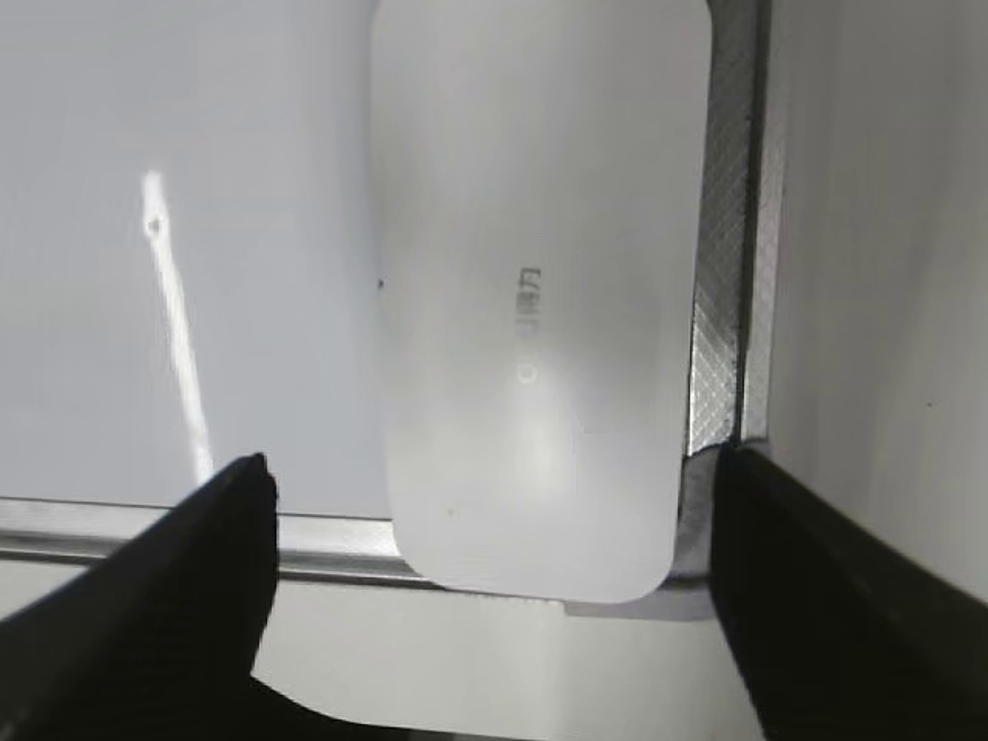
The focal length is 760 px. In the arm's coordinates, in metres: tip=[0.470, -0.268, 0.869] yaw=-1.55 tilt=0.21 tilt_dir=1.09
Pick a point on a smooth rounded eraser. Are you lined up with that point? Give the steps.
Smooth rounded eraser: at (534, 294)
Where the gripper would land: (521, 405)
Error right in the image: about 0.001 m
Error up in the image: about 0.024 m
Image right, in the arm's axes = (cos(yaw), sin(yaw)) = (cos(-1.55), sin(-1.55)) = (0.021, -1.000)
Image up, in the arm's axes = (-sin(yaw), cos(yaw)) = (1.000, 0.021)
Move = error right * image right + error up * image up = 0.001 * (0.021, -1.000) + 0.024 * (1.000, 0.021) = (0.024, 0.000) m
Goal = tip + move = (0.470, -0.268) + (0.024, 0.000) = (0.494, -0.268) m
Distance to move = sqrt(0.024^2 + 0.000^2) = 0.024 m
Lined up (within 0.02 m)? 0.024 >= 0.02, so no
